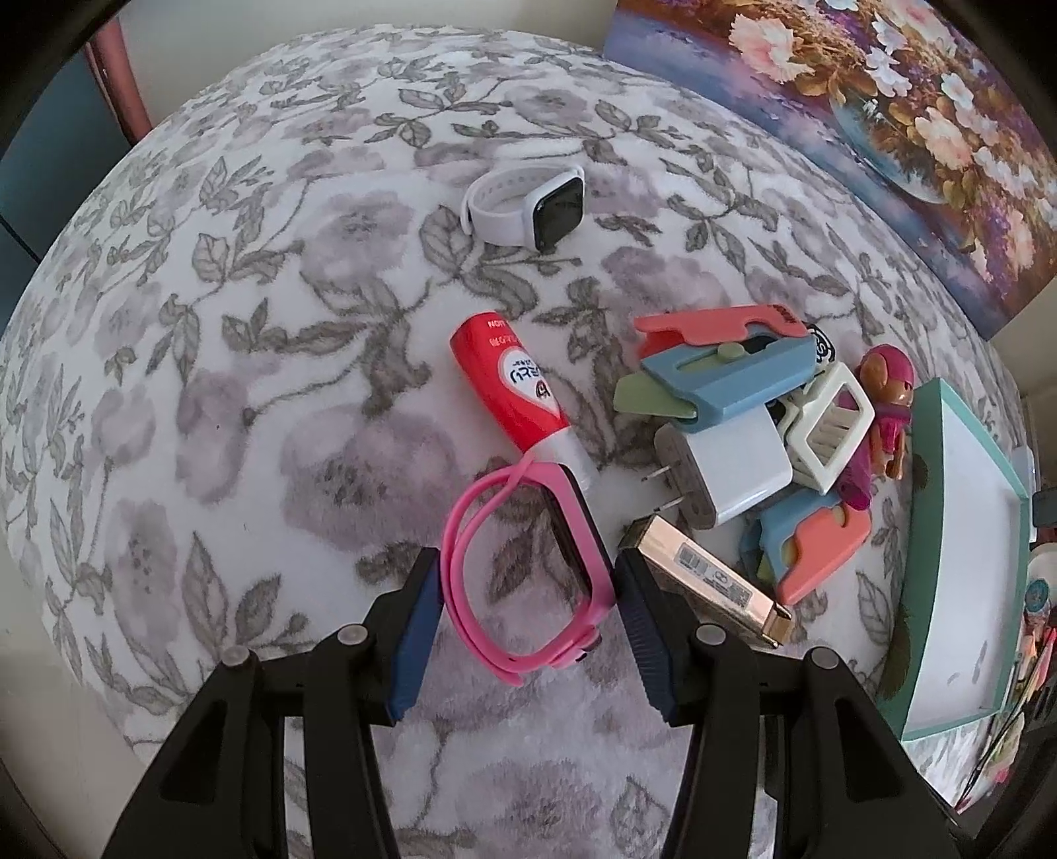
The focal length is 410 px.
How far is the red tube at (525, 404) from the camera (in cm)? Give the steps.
True size ~ 2.2 cm
Endpoints: (499, 423), (550, 388)
Size in the image = sqrt((550 - 499)**2 + (423 - 388)**2) = 62 px
Distance from the camera = focal length * true size / size in the image = 410 * 2.2 / 62 = 14.5 cm
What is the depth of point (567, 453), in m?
0.136
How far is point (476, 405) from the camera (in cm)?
15.4
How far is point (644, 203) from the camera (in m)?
0.194
